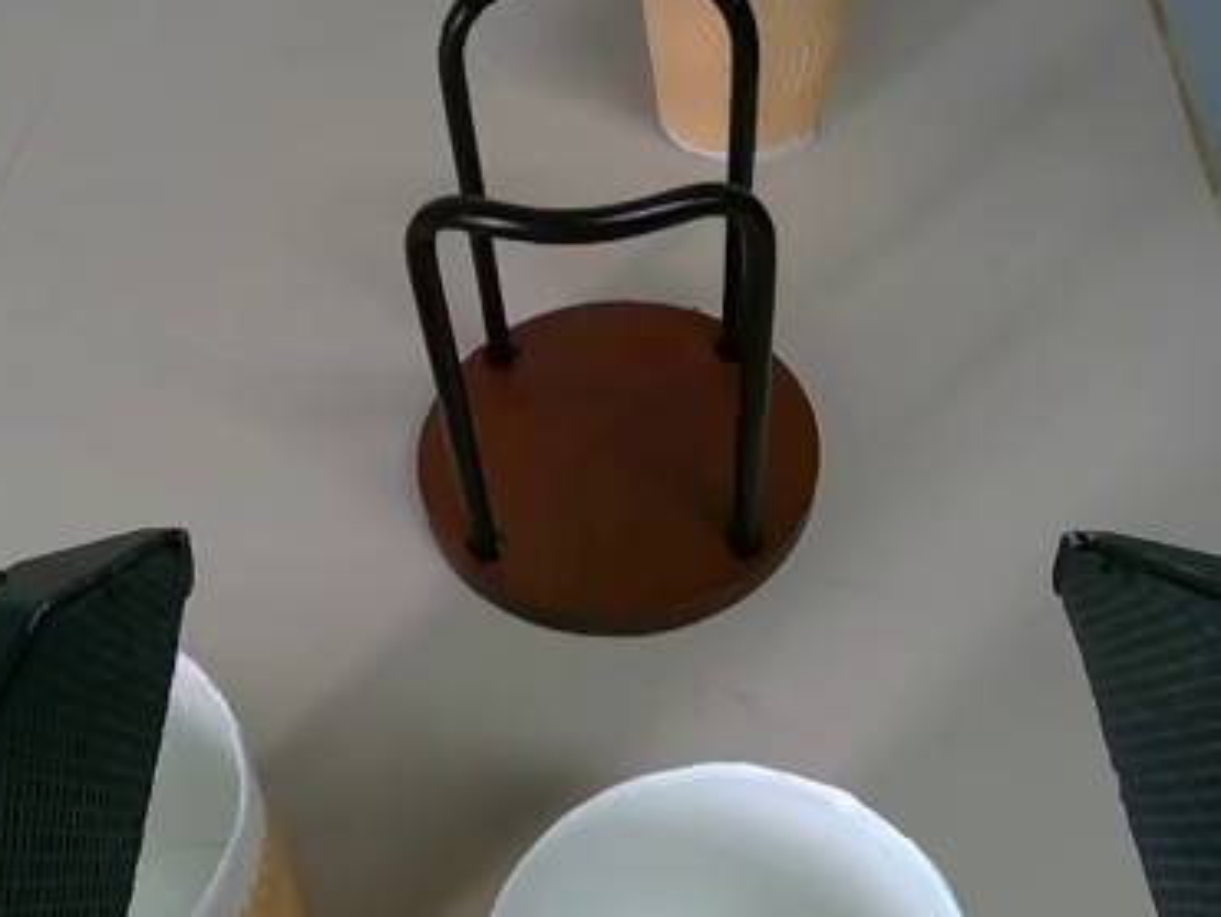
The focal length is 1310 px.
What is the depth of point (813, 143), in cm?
41.6
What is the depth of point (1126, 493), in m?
0.33
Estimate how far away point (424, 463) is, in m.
0.35
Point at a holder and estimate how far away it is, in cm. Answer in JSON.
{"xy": [655, 476], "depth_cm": 33.6}
